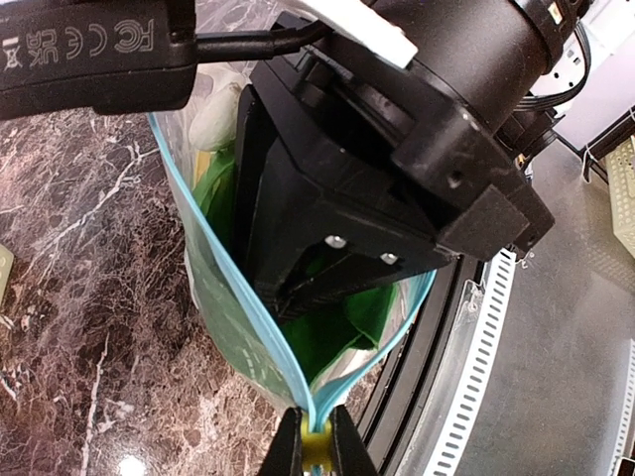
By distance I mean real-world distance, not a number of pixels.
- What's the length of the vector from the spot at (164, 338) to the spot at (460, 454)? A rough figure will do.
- ~320 mm
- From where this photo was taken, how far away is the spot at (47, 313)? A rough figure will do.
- ~258 mm
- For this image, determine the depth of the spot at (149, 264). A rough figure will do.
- ~300 mm
